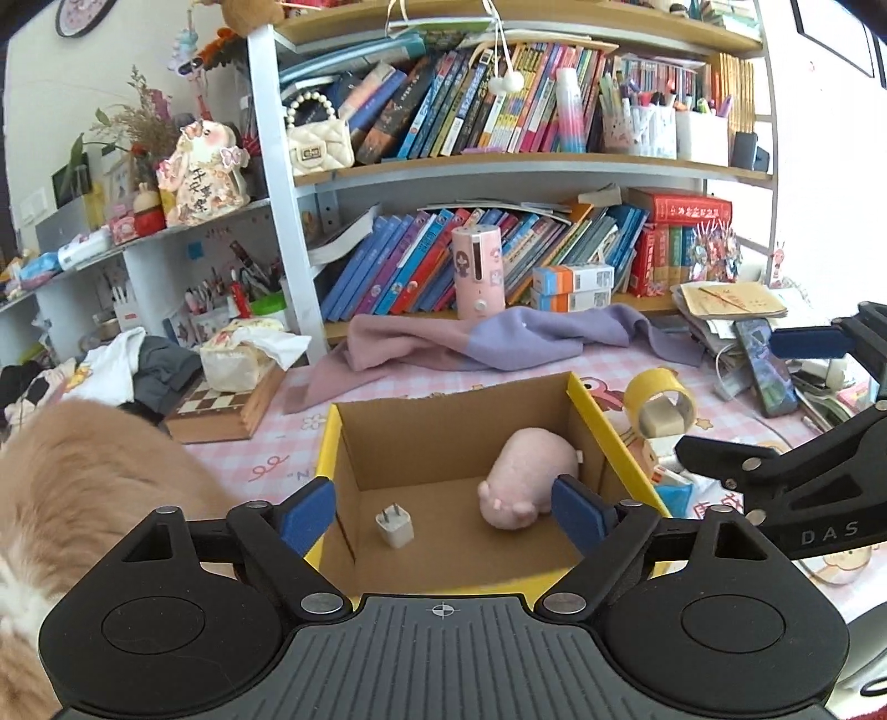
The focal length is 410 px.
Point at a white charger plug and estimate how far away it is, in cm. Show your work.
Pixel: (395, 526)
Edges: (380, 535), (411, 517)
Span in pixels = √((411 - 380)² + (535 - 517)²) = 36 px
Actual span ≈ 3.3 cm
Distance from the camera = focal length · actual span / span in pixels = 410 · 3.3 / 36 = 37.6 cm
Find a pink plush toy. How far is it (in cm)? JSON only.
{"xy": [526, 477], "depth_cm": 35.3}
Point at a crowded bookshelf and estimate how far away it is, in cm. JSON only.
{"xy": [531, 251], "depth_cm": 73.3}
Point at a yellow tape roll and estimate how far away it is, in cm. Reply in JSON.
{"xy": [660, 402], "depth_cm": 45.9}
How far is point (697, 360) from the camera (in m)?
0.605
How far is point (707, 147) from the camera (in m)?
0.540
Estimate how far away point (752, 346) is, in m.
0.500
